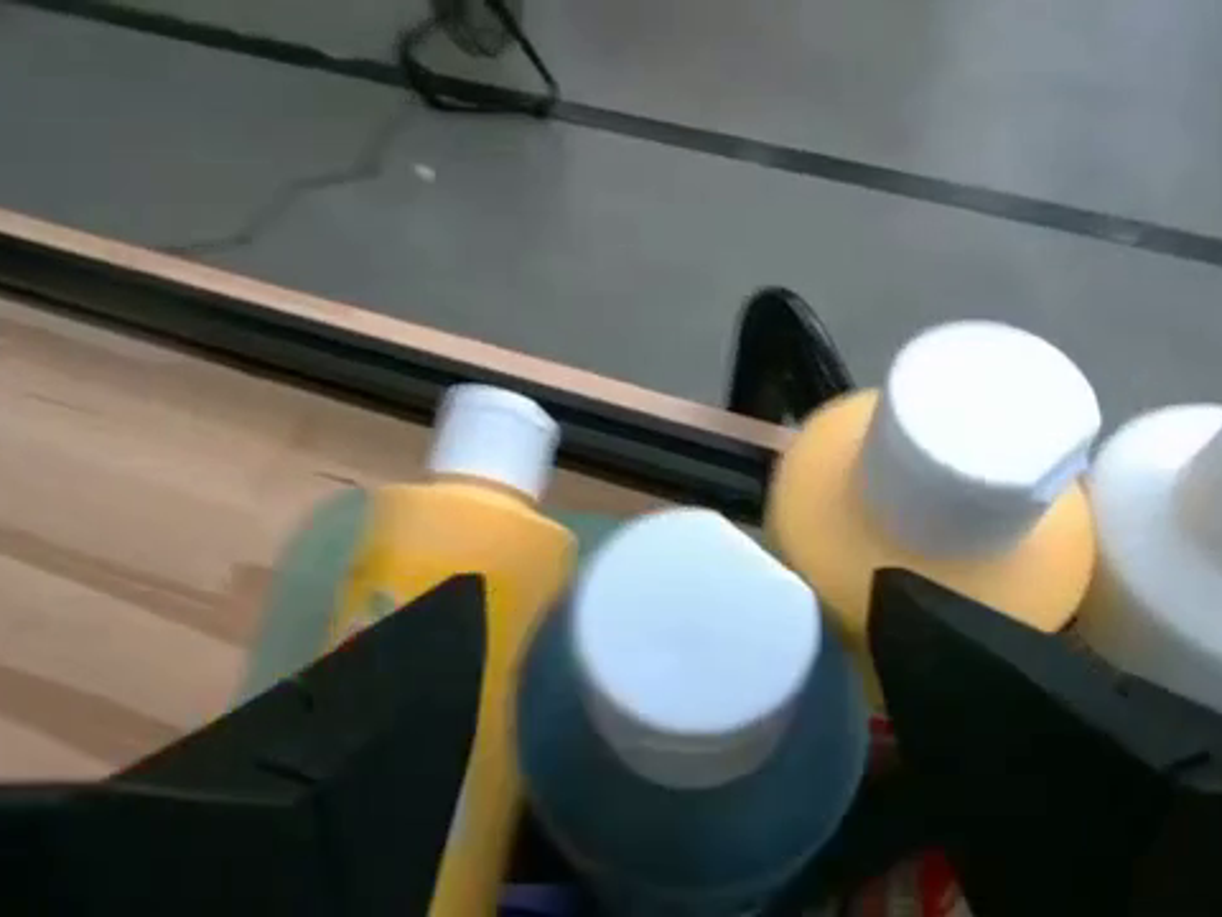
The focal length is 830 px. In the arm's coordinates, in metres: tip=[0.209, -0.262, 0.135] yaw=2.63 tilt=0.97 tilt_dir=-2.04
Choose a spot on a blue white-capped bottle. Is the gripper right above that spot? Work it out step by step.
Blue white-capped bottle: at (688, 689)
Going straight down, the gripper lands at: (694, 597)
Offset right in the picture ~ -0.002 m
Offset up in the picture ~ -0.017 m
Picture right, in the arm's axes = (cos(yaw), sin(yaw)) = (cos(2.63), sin(2.63)) = (-0.872, 0.490)
Picture up, in the arm's axes = (-sin(yaw), cos(yaw)) = (-0.490, -0.872)
Move = offset right * picture right + offset up * picture up = -0.002 * (-0.872, 0.490) + (-0.017) * (-0.490, -0.872) = (0.010, 0.014) m
New position = tip + move = (0.209, -0.262) + (0.010, 0.014) = (0.219, -0.248) m
Distance to move = sqrt(0.010**2 + 0.014**2) = 0.017 m
Lined up (within 0.02 m)? 0.017 < 0.02, so yes
